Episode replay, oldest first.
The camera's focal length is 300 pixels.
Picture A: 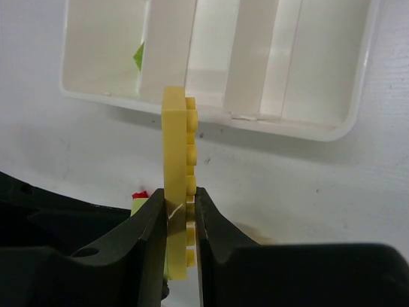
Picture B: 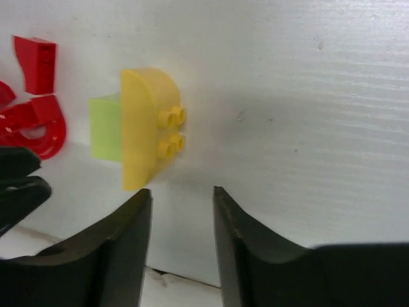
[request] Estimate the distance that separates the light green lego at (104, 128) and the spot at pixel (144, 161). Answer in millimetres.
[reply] 28 mm
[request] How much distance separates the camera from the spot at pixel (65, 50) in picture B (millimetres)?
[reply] 180 mm
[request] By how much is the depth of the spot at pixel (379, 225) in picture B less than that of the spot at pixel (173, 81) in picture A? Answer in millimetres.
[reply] 140 mm
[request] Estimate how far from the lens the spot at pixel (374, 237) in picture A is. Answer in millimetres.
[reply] 223 mm
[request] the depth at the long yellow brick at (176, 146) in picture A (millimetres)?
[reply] 118 mm
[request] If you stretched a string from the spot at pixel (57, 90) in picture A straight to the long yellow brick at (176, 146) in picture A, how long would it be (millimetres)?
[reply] 422 mm
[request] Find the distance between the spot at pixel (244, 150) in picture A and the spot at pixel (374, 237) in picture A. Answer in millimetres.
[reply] 124 mm
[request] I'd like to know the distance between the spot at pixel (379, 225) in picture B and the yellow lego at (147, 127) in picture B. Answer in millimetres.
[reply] 126 mm
